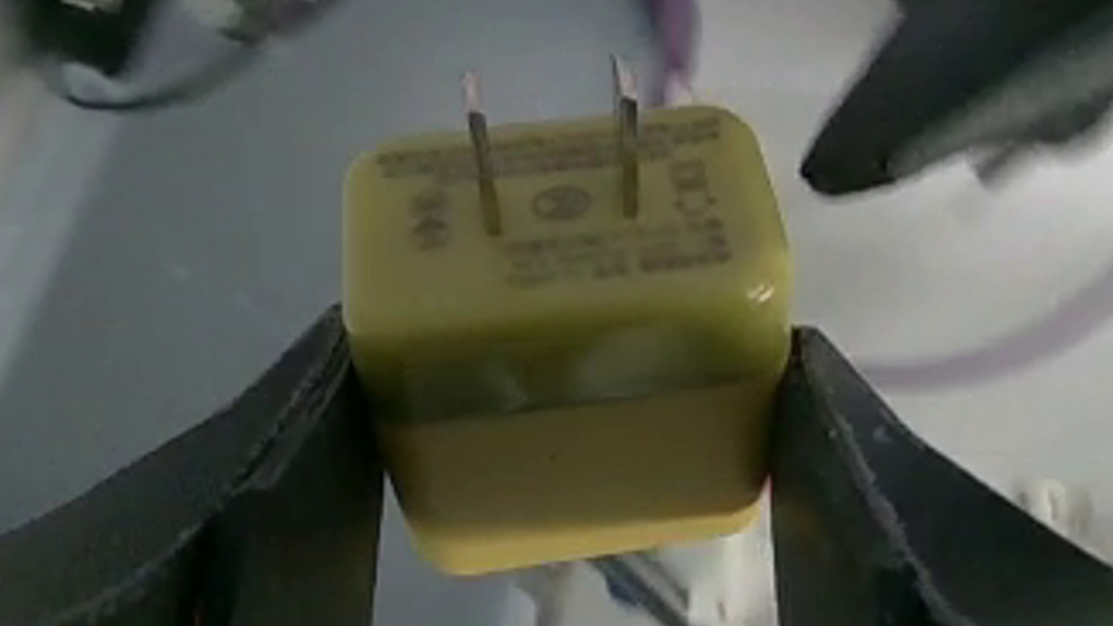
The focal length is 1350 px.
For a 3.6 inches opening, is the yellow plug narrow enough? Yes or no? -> yes
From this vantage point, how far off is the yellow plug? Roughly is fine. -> It's 5 inches away.
